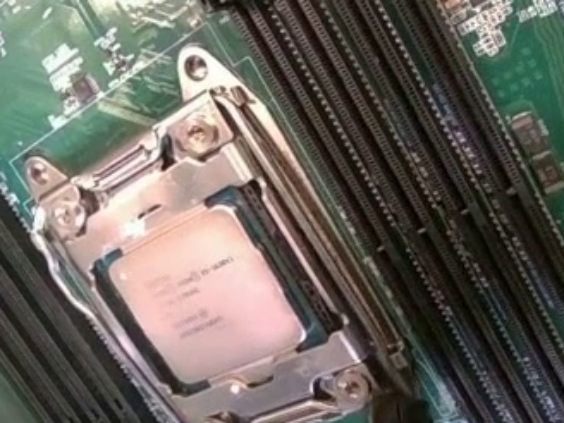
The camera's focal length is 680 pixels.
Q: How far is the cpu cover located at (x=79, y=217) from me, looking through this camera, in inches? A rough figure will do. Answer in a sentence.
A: The cpu cover located at (x=79, y=217) appears at a camera distance of 7 in.
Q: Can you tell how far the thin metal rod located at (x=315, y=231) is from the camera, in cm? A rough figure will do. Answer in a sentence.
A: Seen from the camera, the thin metal rod located at (x=315, y=231) lies at a depth of 15 cm.
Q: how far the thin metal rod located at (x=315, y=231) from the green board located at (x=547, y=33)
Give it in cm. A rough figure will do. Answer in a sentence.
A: The straight-line distance between the thin metal rod located at (x=315, y=231) and the green board located at (x=547, y=33) is 6 cm.
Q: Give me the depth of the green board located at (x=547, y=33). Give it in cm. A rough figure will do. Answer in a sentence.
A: Measured from the camera, the green board located at (x=547, y=33) is 12 cm away.
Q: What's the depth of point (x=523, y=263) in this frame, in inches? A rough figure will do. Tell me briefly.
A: Measured from the camera, point (x=523, y=263) is 5 in away.
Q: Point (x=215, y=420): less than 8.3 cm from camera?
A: nope
